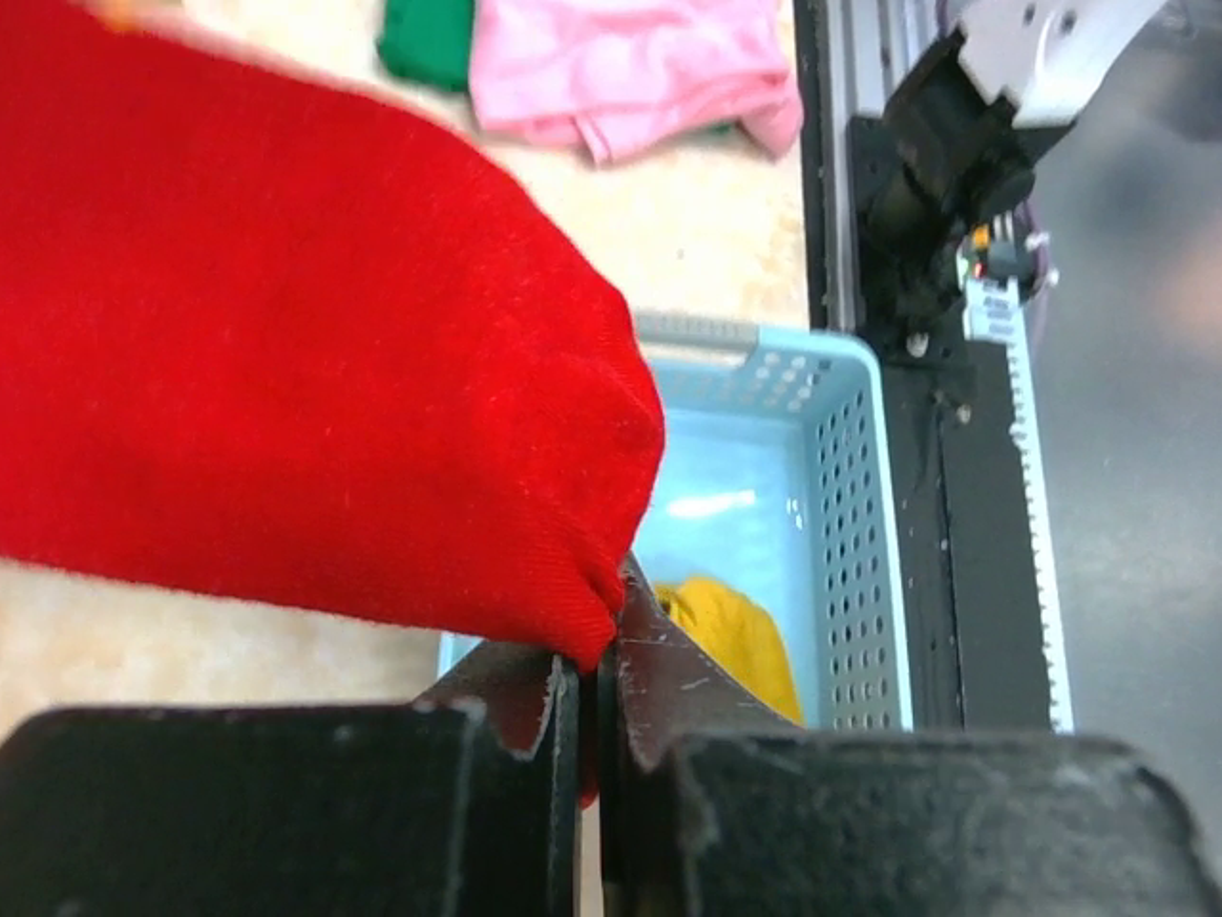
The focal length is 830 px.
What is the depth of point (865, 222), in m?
0.551
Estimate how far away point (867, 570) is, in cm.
41.2
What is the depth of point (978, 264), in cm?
56.1
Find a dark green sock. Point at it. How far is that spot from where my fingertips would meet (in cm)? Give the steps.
Where the fingertips would meet: at (591, 566), depth ≈ 14.9 cm
Dark green sock: at (424, 46), depth ≈ 55.0 cm
Ahead = object depth - fingertip depth = 55.0 - 14.9 = 40.1 cm
Right of the fingertips ≈ -11.2 cm
Down from the fingertips ≈ -29.5 cm
Straight-line distance = sqrt(ahead^2 + right^2 + down^2) = sqrt(40.1^2 + (-11.2)^2 + (-29.5)^2) = 51.0 cm
